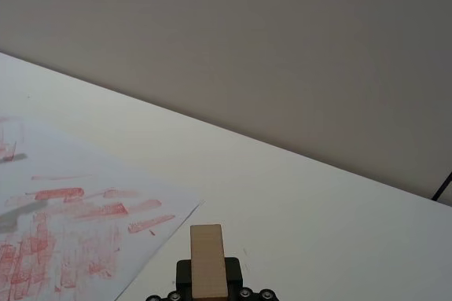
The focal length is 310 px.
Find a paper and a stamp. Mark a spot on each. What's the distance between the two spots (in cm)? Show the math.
Paper: pixel (66, 236), depth ~ 24.0 cm
Stamp: pixel (207, 266), depth ~ 15.5 cm
Offset in the image plane ~ 10.9 cm
Depth offset = 24.0 - 15.5 = 8.5 cm
Distance = sqrt(offset in the image plane**2 + depth offset**2) = sqrt(10.9**2 + 8.5**2) = 13.8 cm
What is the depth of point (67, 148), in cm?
32.7
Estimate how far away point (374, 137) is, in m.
0.333
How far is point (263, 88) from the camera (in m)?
0.357
